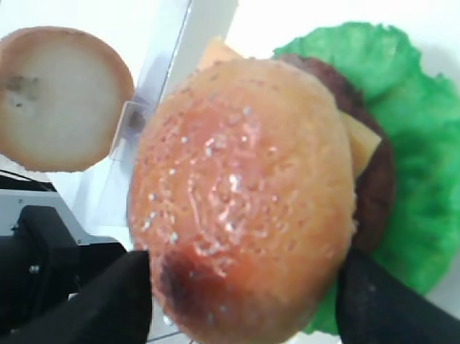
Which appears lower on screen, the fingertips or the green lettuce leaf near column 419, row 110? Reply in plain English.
In the image, the fingertips appear lower than the green lettuce leaf near column 419, row 110.

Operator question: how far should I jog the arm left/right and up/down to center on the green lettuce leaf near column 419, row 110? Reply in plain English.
To line the gripper up with the green lettuce leaf near column 419, row 110, it should move 0.057 m to the right and 0.043 m up.

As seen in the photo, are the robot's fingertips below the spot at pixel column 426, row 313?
No.

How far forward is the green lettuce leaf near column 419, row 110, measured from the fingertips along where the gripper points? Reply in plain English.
The fingertips would come level with the green lettuce leaf near column 419, row 110 after a forward move of 0.031 m.

